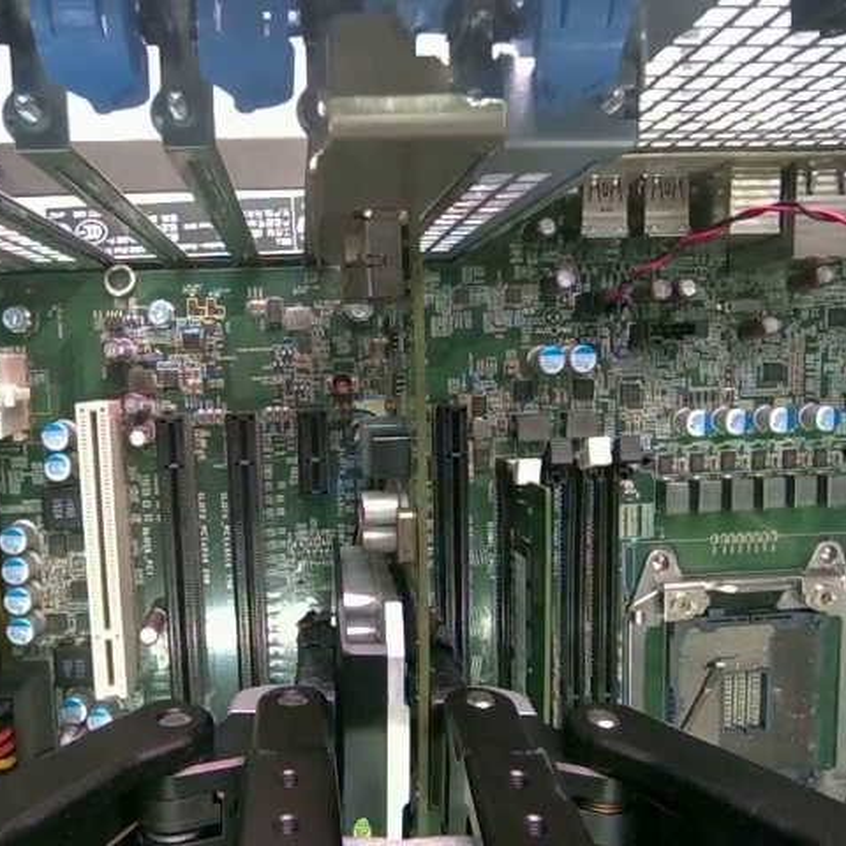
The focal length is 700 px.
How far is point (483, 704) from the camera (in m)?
0.107
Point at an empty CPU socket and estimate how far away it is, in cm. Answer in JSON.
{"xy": [746, 644], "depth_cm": 21.8}
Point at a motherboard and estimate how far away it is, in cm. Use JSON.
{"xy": [307, 459], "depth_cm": 19.8}
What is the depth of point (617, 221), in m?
0.190
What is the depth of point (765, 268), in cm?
21.0
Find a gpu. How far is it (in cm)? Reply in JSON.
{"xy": [392, 584], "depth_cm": 13.3}
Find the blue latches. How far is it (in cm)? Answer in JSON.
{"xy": [96, 53], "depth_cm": 8.3}
